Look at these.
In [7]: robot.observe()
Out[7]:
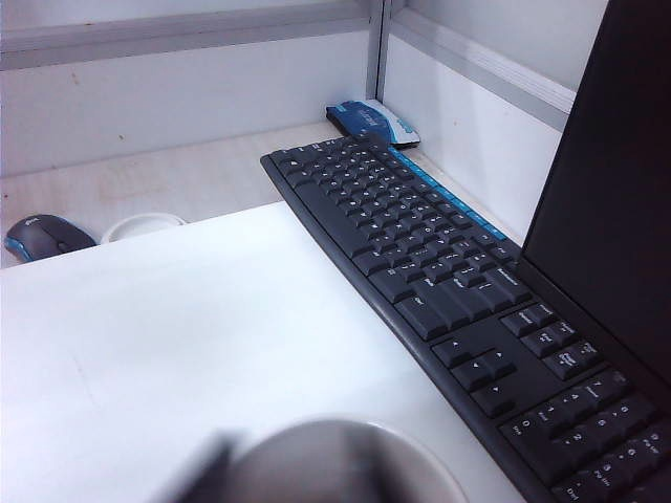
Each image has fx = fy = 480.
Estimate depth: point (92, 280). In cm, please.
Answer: 38.5 cm
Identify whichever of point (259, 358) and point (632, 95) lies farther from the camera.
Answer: Point (259, 358)
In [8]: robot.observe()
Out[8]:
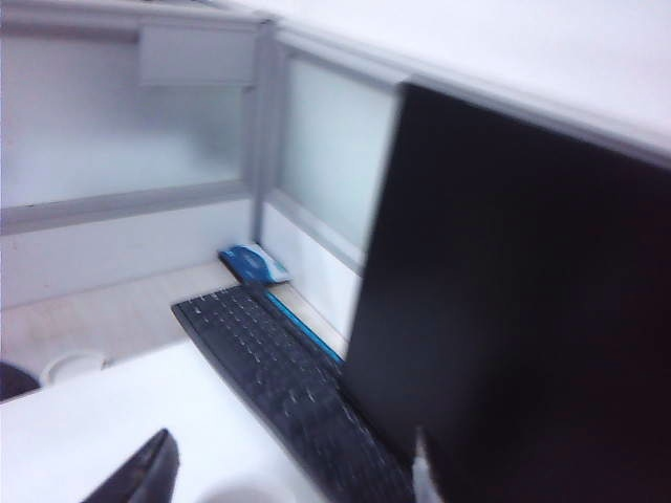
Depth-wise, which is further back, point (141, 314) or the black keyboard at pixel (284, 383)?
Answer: Point (141, 314)
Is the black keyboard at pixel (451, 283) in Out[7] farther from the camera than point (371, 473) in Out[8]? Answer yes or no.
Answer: No
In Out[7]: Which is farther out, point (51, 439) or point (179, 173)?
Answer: Point (179, 173)
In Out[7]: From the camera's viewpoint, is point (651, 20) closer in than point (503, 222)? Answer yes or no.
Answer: Yes
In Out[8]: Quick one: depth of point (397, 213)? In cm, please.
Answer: 39.1 cm
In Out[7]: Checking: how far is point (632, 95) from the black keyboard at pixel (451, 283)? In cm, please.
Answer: 19.1 cm
